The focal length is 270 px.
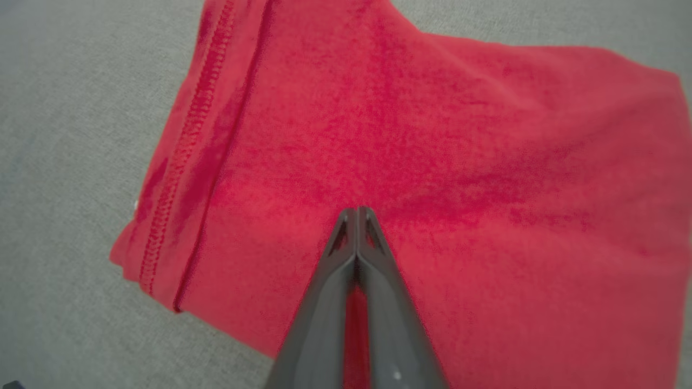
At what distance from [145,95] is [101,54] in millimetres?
81

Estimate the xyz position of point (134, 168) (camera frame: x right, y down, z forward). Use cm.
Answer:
(-11.9, -1.3, 15.0)

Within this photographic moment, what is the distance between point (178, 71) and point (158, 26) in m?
0.071

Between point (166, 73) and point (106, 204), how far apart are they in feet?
0.318

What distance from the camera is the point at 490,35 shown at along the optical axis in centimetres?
17.4

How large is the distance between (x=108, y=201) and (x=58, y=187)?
0.045m

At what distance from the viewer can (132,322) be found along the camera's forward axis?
12.0 cm

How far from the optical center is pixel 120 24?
0.732 ft

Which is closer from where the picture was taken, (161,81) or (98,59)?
(161,81)

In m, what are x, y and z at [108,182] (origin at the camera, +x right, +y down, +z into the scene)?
(-0.134, -0.005, 0.150)

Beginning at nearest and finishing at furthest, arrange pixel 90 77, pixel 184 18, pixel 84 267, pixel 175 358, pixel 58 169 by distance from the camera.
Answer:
1. pixel 175 358
2. pixel 84 267
3. pixel 58 169
4. pixel 90 77
5. pixel 184 18

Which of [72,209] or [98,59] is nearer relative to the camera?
[72,209]

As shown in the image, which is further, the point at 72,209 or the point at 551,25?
the point at 551,25

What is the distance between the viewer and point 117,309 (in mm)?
123

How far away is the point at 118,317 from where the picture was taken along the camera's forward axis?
122 millimetres

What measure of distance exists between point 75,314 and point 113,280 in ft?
0.085

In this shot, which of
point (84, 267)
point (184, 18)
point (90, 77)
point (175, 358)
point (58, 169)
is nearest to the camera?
point (175, 358)

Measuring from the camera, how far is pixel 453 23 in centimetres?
18.4

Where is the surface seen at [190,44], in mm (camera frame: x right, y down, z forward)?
(-113, -109, 195)

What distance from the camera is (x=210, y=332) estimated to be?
11.3cm

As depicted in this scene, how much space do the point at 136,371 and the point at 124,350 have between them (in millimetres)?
12

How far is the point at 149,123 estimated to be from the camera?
163 mm

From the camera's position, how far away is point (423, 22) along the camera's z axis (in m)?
0.185
